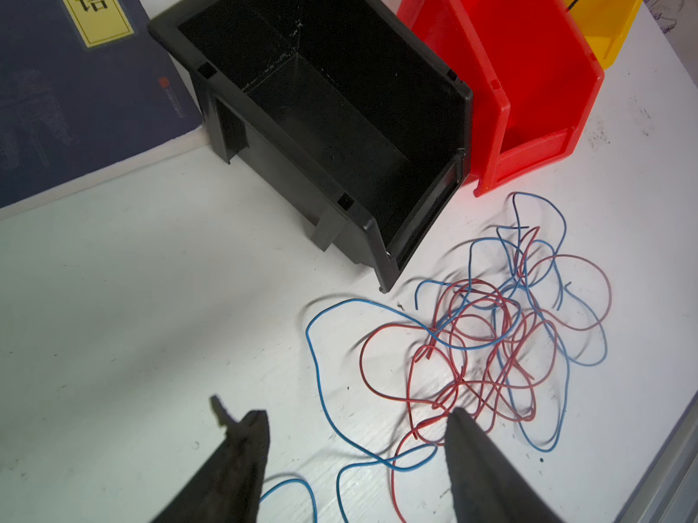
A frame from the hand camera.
To place the black bin @ (261, 117) at the red bin @ (537, 84), the robot would have to move it horizontally to the right in the image.
In distance from the camera, the red bin @ (537, 84) compared with the black bin @ (261, 117) is farther.
